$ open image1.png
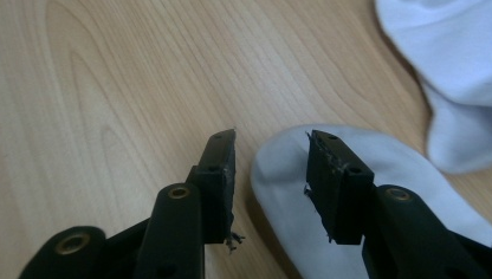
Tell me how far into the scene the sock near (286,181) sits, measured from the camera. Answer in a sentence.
The sock near (286,181) lies at roughly 10.5 centimetres from the camera.
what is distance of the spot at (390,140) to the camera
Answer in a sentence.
The spot at (390,140) appears at a camera distance of 13.2 centimetres.
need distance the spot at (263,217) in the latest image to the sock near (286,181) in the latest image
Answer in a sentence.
The 3D distance between the spot at (263,217) in the latest image and the sock near (286,181) in the latest image comes to 2.7 centimetres.
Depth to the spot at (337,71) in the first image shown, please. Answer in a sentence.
Relative to the camera, the spot at (337,71) in the first image shown sits at a depth of 14.9 centimetres.
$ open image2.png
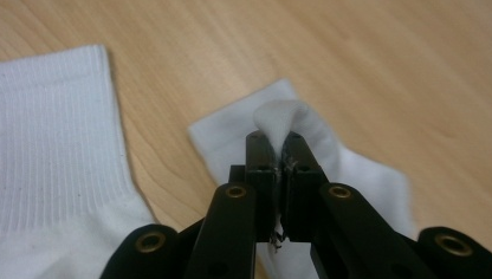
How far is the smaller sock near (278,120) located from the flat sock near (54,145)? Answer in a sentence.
A string stretched from the smaller sock near (278,120) to the flat sock near (54,145) would measure 12.7 centimetres.
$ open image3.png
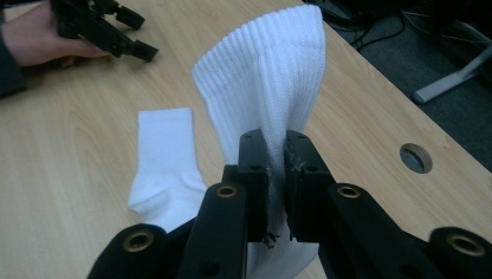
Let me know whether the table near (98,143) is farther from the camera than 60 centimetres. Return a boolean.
False
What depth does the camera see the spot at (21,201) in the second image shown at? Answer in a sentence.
The picture puts the spot at (21,201) in the second image shown at a depth of 13.5 centimetres.
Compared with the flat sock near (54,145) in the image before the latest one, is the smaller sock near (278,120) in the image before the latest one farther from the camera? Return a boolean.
False
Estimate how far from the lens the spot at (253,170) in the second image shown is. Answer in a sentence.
The spot at (253,170) in the second image shown has a depth from the camera of 7.9 centimetres.
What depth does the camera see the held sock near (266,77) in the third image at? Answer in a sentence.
From where the picture was taken, the held sock near (266,77) in the third image is about 10.9 centimetres away.
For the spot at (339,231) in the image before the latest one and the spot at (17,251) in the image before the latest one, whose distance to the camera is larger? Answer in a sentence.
Of the spot at (339,231) in the image before the latest one and the spot at (17,251) in the image before the latest one, the one sitting further away is the spot at (17,251) in the image before the latest one.
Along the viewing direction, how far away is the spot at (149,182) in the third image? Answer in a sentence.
Looking through the camera, the spot at (149,182) in the third image is about 30.5 centimetres away.
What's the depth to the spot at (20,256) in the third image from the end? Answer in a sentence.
The spot at (20,256) in the third image from the end appears at a camera distance of 11.1 centimetres.
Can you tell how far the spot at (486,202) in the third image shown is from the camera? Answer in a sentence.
The depth of the spot at (486,202) in the third image shown is 35.6 centimetres.
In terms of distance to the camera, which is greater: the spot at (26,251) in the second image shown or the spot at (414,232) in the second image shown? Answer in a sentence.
Of the spot at (26,251) in the second image shown and the spot at (414,232) in the second image shown, the more distant from the viewpoint is the spot at (414,232) in the second image shown.
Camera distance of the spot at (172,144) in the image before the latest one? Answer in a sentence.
From where the picture was taken, the spot at (172,144) in the image before the latest one is about 15.3 centimetres away.
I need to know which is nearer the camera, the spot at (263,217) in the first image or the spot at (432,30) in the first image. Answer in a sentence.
Between the spot at (263,217) in the first image and the spot at (432,30) in the first image, the one that comes first in depth is the spot at (263,217) in the first image.
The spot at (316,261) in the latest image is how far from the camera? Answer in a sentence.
Seen from the camera, the spot at (316,261) in the latest image lies at a depth of 28.8 centimetres.
